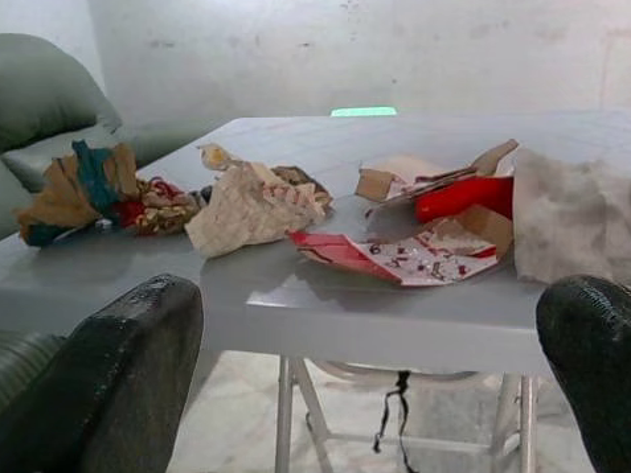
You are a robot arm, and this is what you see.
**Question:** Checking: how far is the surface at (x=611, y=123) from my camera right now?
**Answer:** Approx. 94.4 centimeters

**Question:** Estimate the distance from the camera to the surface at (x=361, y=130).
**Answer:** Approx. 101.6 centimeters

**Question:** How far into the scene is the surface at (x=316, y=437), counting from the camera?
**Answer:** Approx. 134.0 centimeters

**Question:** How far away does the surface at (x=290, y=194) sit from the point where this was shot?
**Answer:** Approx. 51.6 centimeters

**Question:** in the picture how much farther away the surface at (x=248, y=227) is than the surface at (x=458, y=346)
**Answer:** Approx. 11.6 centimeters

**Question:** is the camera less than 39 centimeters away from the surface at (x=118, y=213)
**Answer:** No

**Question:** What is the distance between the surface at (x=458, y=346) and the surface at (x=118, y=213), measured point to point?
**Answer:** Approx. 36.6 centimeters

